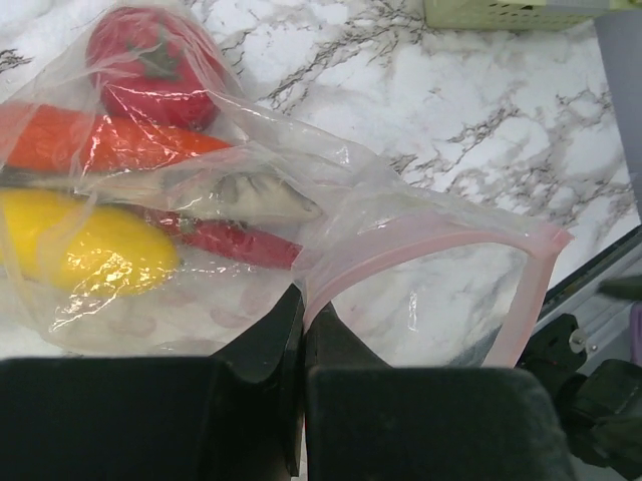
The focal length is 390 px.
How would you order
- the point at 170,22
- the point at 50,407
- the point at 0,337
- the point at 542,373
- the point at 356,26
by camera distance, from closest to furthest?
1. the point at 50,407
2. the point at 170,22
3. the point at 0,337
4. the point at 356,26
5. the point at 542,373

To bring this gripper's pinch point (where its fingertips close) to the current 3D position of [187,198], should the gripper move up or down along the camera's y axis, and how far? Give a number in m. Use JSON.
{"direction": "up", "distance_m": 0.048}

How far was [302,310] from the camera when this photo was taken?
0.11 meters

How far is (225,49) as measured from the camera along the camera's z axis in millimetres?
302

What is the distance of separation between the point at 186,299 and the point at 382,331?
0.18m

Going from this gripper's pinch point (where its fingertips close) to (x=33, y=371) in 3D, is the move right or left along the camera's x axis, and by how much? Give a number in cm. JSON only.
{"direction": "left", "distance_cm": 1.8}

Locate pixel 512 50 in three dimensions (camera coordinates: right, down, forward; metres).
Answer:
(0.199, -0.205, 0.410)

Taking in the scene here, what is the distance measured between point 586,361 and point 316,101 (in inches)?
17.73

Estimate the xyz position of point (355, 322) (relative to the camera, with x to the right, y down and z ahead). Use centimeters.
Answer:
(2.9, 7.1, 36.1)

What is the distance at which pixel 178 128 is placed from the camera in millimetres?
238

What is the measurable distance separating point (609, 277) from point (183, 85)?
0.54 m

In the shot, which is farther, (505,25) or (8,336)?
(505,25)

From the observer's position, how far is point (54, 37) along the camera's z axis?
0.855ft

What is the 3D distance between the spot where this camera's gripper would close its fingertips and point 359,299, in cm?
21.8

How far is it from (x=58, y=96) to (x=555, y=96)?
0.47 metres

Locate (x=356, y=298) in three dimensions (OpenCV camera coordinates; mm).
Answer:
(30, 48, 360)

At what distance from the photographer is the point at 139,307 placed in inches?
10.88

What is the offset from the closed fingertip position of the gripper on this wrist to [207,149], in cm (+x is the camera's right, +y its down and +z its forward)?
(-6.7, -7.9, 9.6)

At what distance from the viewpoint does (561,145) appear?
0.45m

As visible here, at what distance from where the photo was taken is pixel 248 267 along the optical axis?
30.9cm

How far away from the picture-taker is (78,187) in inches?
8.81

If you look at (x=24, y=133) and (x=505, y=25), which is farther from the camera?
(x=505, y=25)

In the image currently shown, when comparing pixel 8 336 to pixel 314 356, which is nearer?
pixel 314 356

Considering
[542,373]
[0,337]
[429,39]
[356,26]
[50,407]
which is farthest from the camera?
[542,373]

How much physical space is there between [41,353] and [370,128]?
310 mm

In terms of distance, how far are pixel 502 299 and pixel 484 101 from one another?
0.21 metres

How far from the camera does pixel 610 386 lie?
33.4cm
